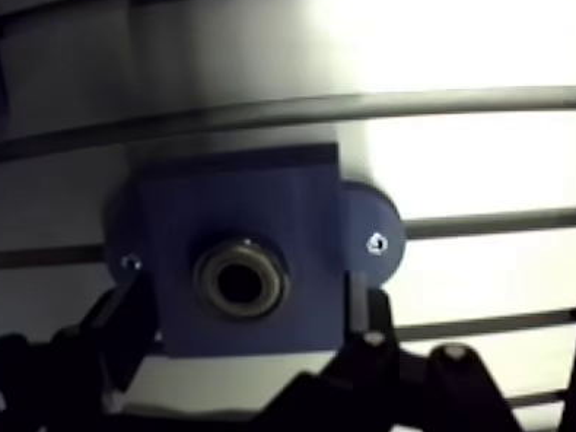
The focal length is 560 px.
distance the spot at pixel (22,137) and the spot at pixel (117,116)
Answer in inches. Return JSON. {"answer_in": 1.9}
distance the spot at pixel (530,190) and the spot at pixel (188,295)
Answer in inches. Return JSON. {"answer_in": 5.3}
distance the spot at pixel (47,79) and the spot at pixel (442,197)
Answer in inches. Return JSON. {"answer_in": 6.3}
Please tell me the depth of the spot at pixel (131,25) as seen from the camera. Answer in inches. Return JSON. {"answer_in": 7.4}
